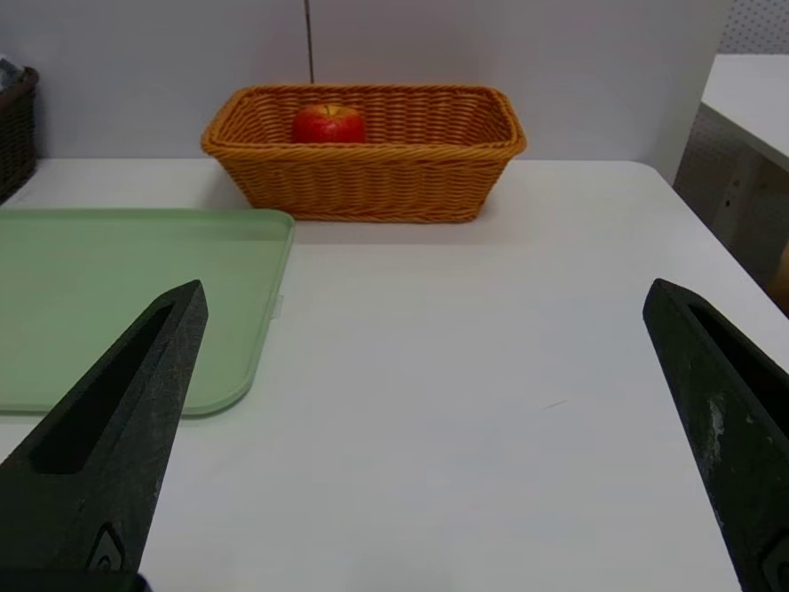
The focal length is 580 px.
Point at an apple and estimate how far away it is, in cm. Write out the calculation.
Position in the image: (327, 122)
Opposite edges: (292, 123), (363, 123)
Size in pixels = 363 − 292 = 71 px
True size ≈ 7.3 cm
Distance = focal length × true size ÷ size in pixels = 580 × 7.3 ÷ 71 = 59.6 cm
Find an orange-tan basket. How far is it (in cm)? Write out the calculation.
Position in the image: (418, 176)
Opposite edges: (206, 152), (516, 154)
Size in pixels = √((516 − 206)² + (154 − 152)²) = 310 px
True size ≈ 26.7 cm
Distance = focal length × true size ÷ size in pixels = 580 × 26.7 ÷ 310 = 50.0 cm
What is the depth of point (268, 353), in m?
0.416
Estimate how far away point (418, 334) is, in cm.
43.1
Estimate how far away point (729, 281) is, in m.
0.485
